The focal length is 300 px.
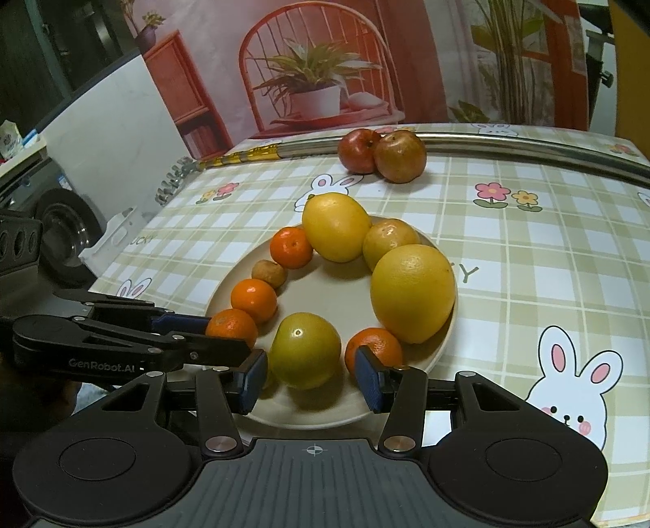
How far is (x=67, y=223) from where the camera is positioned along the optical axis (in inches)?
44.24

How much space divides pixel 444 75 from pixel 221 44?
1.936 feet

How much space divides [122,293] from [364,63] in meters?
0.702

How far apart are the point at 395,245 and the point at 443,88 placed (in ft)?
2.012

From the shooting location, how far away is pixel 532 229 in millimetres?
231

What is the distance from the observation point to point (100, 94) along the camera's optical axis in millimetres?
967

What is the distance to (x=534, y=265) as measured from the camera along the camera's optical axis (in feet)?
0.676

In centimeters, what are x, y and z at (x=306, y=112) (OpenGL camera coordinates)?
(-1.7, 47.2, -73.4)

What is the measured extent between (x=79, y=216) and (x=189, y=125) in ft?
2.699

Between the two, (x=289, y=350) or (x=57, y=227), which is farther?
(x=57, y=227)

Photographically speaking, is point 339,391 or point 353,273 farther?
point 353,273

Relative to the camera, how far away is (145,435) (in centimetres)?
5.5

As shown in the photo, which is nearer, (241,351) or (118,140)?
(241,351)

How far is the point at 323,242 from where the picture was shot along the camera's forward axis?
0.248m

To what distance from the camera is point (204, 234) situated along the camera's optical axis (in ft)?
1.324

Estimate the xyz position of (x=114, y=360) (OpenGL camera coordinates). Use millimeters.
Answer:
(-89, -33, -113)

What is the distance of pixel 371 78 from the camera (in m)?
0.606

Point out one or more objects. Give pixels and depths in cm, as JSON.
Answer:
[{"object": "green fruit", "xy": [305, 349], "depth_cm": 14.4}, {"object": "plate", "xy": [325, 412], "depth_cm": 15.9}]
